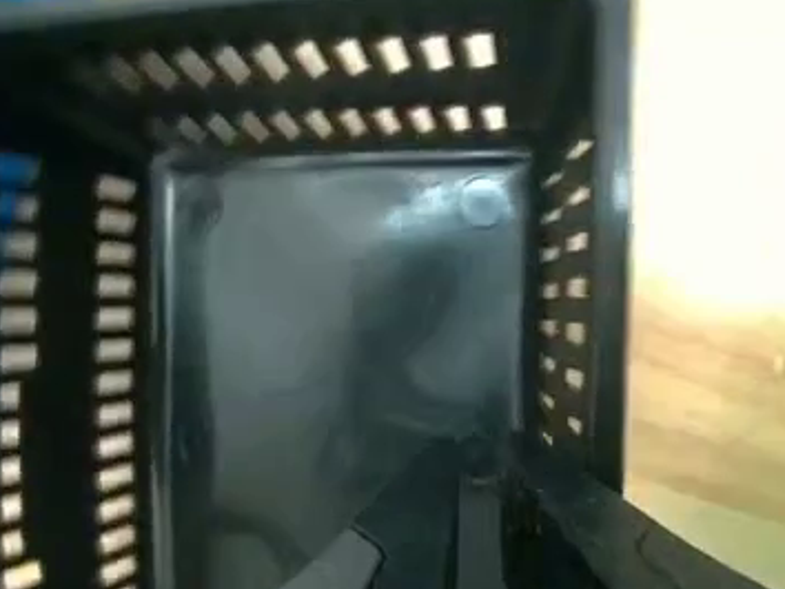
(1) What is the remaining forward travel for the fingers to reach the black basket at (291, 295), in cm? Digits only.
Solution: 6
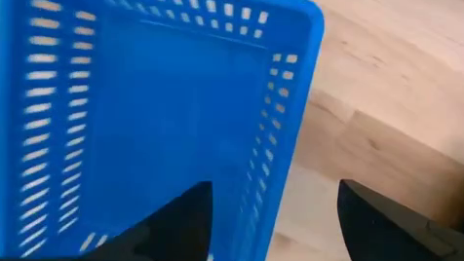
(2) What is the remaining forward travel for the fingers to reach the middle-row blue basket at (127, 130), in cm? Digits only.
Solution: 7
